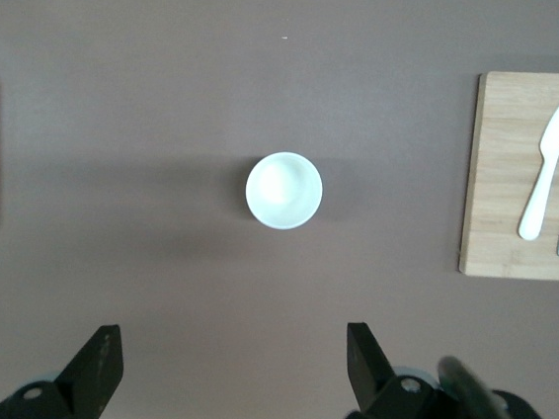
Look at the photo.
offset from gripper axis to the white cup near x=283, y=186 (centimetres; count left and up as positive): [-4.2, 3.2]
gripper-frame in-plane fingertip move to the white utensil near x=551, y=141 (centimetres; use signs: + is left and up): [-34.5, 8.3]
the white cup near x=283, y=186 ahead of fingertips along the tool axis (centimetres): 28.1
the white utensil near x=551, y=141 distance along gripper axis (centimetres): 27.3
